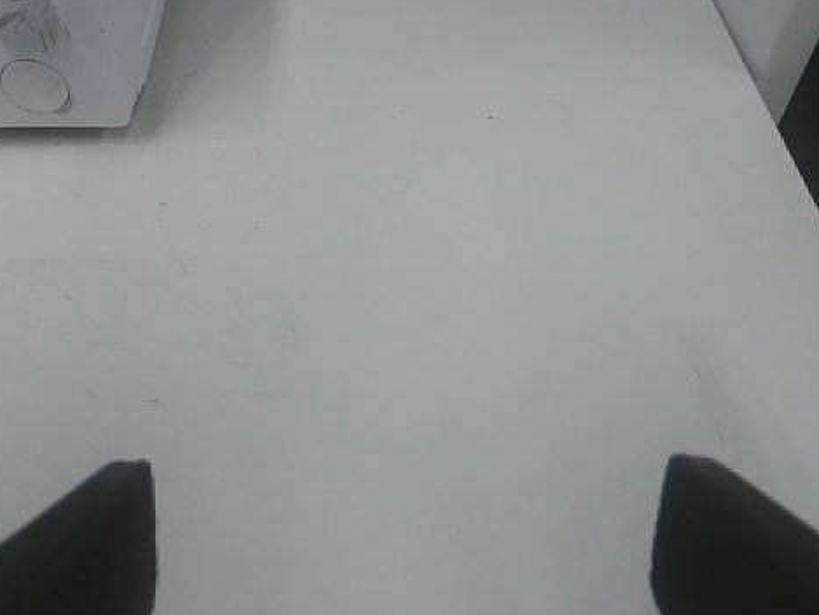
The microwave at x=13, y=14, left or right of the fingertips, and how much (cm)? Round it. left by 19cm
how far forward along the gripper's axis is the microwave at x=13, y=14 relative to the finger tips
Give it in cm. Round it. approx. 36cm
